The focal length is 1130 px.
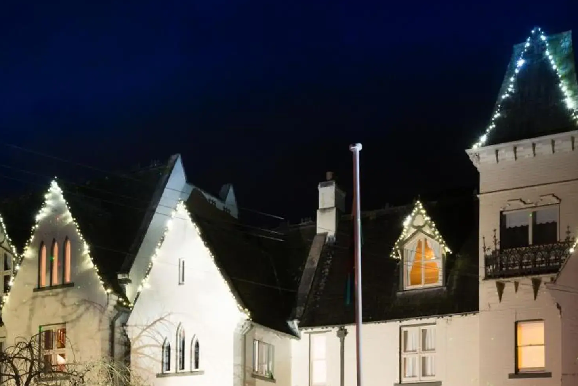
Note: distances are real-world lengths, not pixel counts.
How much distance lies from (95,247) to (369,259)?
394 inches

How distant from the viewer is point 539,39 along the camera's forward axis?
125 feet

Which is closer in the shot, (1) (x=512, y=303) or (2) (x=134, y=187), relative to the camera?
(1) (x=512, y=303)

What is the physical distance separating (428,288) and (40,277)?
14.7 metres

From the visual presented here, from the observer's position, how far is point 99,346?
4007cm

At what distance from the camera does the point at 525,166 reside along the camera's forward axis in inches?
1440

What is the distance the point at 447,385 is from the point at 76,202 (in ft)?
50.0

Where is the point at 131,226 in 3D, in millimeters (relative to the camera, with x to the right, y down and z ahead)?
(-6059, 1282, 43379)

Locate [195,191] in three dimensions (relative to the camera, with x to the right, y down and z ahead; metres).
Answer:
(-3.65, -0.07, 44.22)

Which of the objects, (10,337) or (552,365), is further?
(10,337)

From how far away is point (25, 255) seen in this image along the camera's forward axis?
139 feet

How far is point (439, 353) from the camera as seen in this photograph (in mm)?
37137

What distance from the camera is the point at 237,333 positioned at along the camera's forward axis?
1484 inches

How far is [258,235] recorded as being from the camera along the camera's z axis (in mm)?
43710

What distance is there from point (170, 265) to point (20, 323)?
23.0ft

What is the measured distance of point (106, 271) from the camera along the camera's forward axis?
40.8 metres

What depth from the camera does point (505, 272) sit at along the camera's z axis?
118 feet

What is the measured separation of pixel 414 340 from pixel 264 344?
5.07 m

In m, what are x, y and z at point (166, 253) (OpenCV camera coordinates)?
(-4.38, 2.17, 40.24)

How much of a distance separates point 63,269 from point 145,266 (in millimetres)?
3109

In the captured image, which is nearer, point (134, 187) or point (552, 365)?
point (552, 365)
